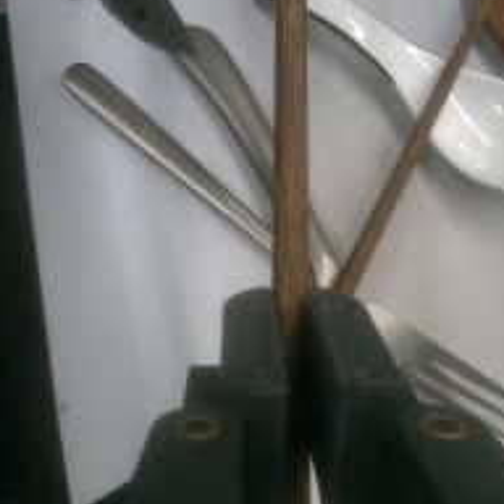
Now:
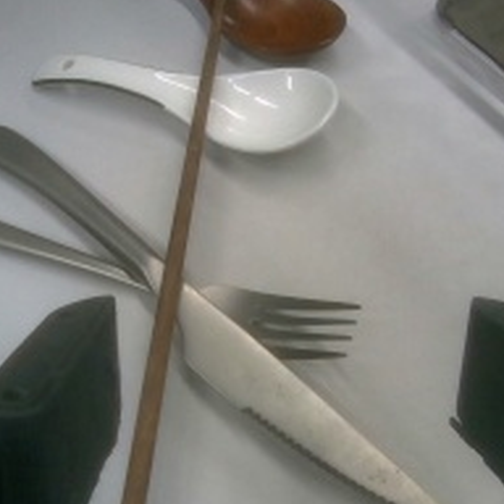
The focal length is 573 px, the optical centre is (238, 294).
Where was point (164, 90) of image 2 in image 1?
[402, 64]
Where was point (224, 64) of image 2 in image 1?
[475, 56]
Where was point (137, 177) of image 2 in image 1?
[334, 149]
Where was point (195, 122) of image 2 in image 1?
[424, 116]
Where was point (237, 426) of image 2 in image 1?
hidden
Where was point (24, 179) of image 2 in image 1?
[216, 105]
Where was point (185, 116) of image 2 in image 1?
[413, 104]
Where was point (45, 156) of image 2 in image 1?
[245, 86]
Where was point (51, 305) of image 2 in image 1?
[203, 257]
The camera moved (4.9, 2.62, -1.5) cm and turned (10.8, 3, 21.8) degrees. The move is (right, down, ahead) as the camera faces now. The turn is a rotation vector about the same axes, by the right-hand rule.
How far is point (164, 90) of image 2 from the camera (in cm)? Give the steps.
In image 1: (402, 64)
Lens distortion: small
With the camera's turn undone = (402, 64) rotated by (-10.8, -3, -21.8) degrees = (291, 146)
Shift in x = 291 - 164 = 127 px
Pixels from centre = 291 - 238 = 53 px
Depth = (focal length * move right - pixels from centre * move ahead) / shift = (573 * 4.9 - 53 * (-1.5)) / 127 = (2807.7 - (-79.5)) / 127 = 2887.2 / 127 = 22.7 cm
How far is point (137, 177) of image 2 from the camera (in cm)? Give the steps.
In image 1: (334, 149)
Lens distortion: small
With the camera's turn undone = (334, 149) rotated by (-10.8, -3, -21.8) degrees = (263, 239)
Shift in x = 263 - 137 = 126 px
Pixels from centre = 263 - 238 = 25 px
Depth = (focal length * move right - pixels from centre * move ahead) / shift = (573 * 4.9 - 25 * (-1.5)) / 126 = (2807.7 - (-37.5)) / 126 = 2845.2 / 126 = 22.6 cm
